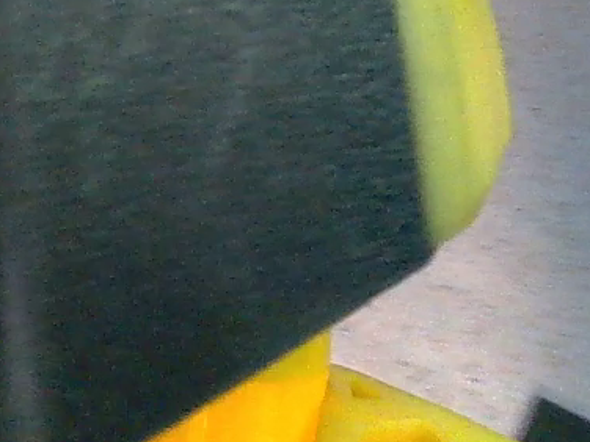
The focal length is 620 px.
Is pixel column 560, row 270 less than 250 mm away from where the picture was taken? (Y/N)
N
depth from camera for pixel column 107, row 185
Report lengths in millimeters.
About 39 mm
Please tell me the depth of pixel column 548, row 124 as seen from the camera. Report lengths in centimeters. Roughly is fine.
About 41 cm
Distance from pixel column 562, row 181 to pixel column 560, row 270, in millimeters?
About 58 mm
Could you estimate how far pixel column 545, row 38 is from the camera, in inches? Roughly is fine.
About 17 in
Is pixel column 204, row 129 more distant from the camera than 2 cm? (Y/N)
Y
